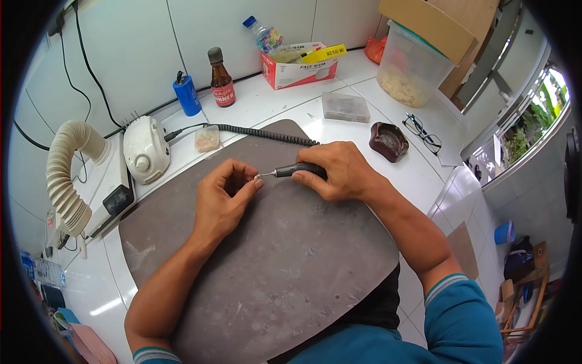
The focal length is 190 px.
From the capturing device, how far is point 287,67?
40.7 centimetres

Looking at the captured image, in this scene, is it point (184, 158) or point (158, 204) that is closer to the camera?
point (158, 204)

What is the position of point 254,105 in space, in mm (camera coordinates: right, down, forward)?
(-100, -176, 438)

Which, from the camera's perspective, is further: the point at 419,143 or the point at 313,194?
the point at 419,143

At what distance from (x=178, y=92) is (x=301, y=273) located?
0.46 m

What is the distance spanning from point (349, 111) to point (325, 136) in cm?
10.4

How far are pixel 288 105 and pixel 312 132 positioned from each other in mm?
107

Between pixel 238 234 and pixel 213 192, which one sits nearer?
pixel 213 192

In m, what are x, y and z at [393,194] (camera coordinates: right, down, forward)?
(0.163, 0.030, 0.274)

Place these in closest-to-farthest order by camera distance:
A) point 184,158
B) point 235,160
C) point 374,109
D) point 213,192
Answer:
1. point 213,192
2. point 235,160
3. point 184,158
4. point 374,109

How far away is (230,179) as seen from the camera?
1.026 ft

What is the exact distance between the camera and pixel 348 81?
0.52 meters

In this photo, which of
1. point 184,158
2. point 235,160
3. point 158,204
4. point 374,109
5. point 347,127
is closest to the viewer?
point 235,160

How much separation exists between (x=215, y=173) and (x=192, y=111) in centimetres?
26.0

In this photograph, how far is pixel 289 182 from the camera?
34.7 cm

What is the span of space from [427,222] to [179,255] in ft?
1.35

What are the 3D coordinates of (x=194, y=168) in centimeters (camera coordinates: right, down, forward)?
(-20.6, -1.4, 34.9)

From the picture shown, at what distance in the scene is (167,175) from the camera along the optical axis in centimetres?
33.7

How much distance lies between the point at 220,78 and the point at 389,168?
1.429 ft

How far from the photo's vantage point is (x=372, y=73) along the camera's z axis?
21.81 inches

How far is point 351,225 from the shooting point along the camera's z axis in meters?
0.32

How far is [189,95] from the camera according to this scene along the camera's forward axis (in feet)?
1.21

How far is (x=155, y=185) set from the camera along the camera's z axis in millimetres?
326
